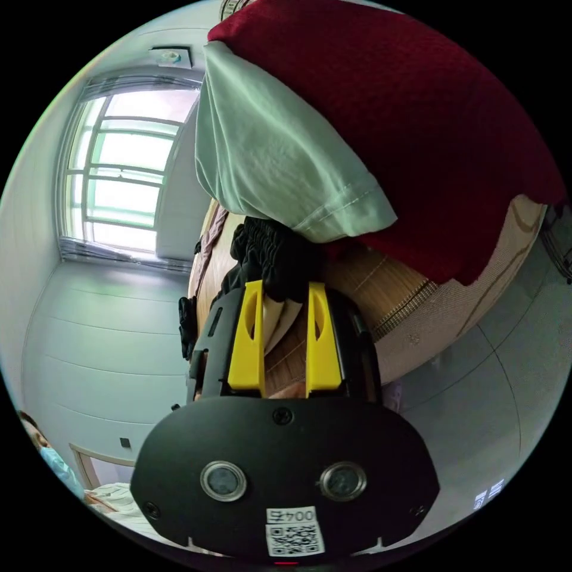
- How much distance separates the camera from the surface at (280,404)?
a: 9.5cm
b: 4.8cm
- b
